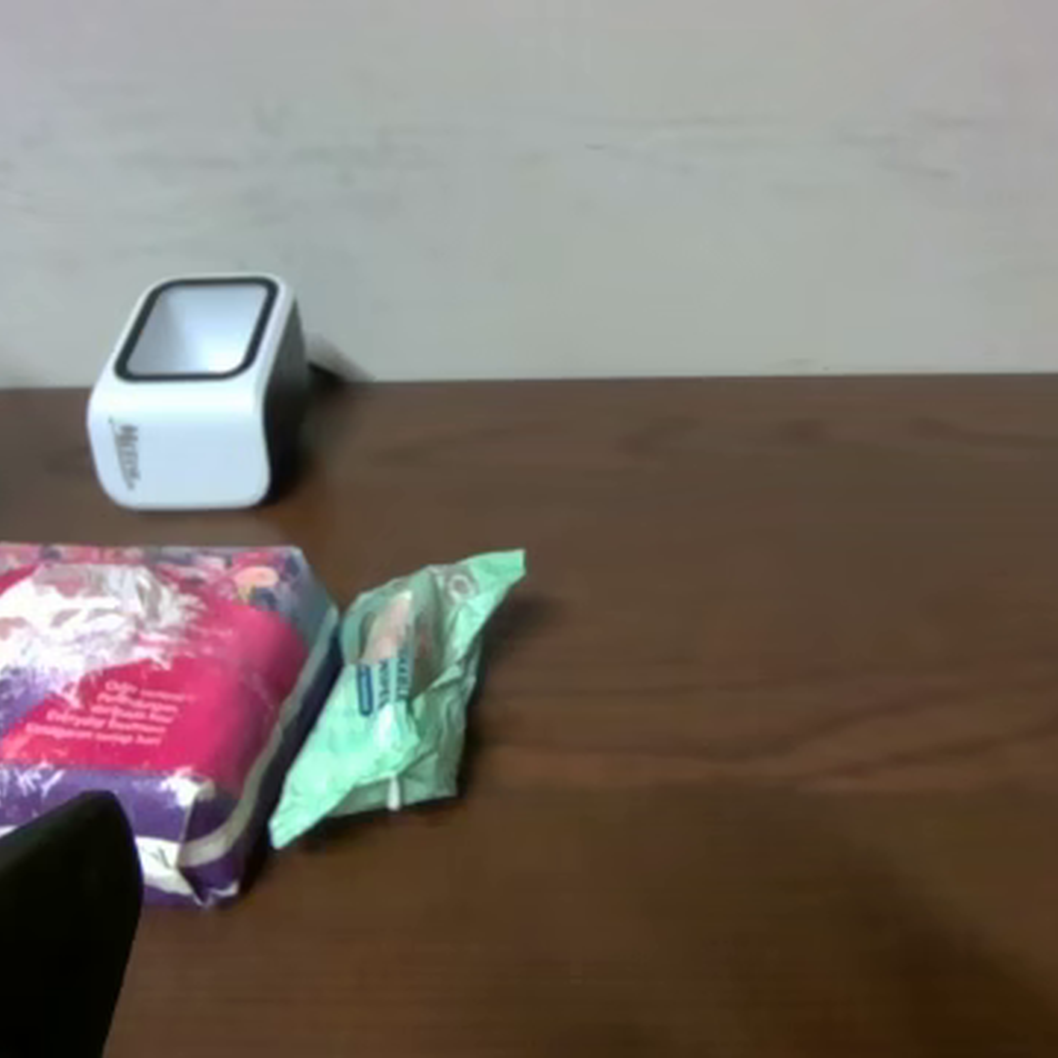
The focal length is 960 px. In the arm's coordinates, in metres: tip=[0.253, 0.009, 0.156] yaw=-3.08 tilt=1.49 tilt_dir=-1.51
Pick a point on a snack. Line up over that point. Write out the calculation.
Snack: at (383, 747)
Where the gripper would land: below the image
Gap right in the image ≈ -0.070 m
Gap up in the image ≈ 0.149 m
Image right, in the arm's axes = (cos(yaw), sin(yaw)) = (cos(-3.08), sin(-3.08)) = (-0.998, -0.062)
Image up, in the arm's axes = (-sin(yaw), cos(yaw)) = (0.062, -0.998)
Move = gap right * image right + gap up * image up = -0.070 * (-0.998, -0.062) + 0.149 * (0.062, -0.998) = (0.079, -0.144) m
New position = tip + move = (0.253, 0.009) + (0.079, -0.144) = (0.332, -0.135) m
Length of the move = sqrt(0.079^2 + (-0.144)^2) = 0.164 m
Lined up before moving (within 0.02 m)? 0.164 >= 0.02, so no
